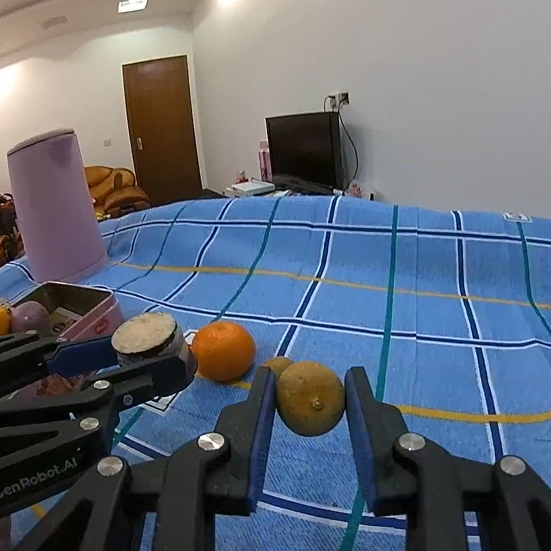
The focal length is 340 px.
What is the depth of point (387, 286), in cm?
34.2
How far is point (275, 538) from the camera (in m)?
0.130
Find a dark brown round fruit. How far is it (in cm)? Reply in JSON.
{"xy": [310, 396], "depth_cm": 11.0}
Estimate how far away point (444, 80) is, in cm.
115.0
